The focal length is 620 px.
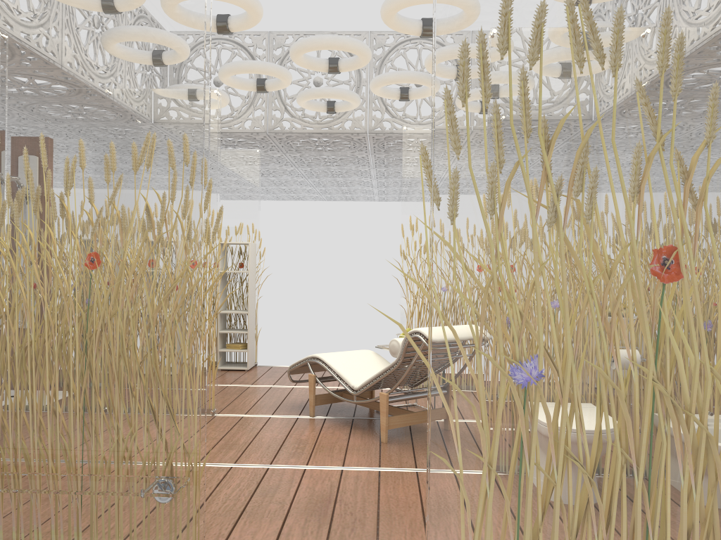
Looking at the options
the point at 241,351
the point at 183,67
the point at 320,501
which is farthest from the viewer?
the point at 241,351

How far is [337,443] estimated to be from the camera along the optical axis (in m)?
4.25

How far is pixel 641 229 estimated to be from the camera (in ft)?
3.77

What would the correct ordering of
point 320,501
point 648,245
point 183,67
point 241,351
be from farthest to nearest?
point 241,351, point 320,501, point 183,67, point 648,245

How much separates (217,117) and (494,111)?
4.15 meters

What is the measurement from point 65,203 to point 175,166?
46 cm

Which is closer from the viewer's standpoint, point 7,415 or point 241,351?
point 7,415

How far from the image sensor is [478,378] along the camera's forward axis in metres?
1.16

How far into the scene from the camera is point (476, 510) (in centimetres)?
116

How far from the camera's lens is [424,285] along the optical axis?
615 cm

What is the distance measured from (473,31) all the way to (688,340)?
0.69 meters

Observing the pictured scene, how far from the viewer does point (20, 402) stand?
247cm

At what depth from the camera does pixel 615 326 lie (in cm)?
115

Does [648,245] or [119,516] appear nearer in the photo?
[648,245]

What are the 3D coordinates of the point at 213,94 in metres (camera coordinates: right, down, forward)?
(-1.17, -1.40, 4.97)

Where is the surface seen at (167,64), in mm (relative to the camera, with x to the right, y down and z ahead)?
(-758, -808, 2449)

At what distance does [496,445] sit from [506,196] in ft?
1.52

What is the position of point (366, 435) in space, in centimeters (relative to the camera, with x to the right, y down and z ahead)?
(4, 118, 445)

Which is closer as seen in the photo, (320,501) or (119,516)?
(119,516)

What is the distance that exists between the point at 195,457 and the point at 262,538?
0.57 meters

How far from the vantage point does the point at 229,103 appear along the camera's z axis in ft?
24.8

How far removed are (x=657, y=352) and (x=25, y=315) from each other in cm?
229

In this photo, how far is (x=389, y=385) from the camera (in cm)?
467
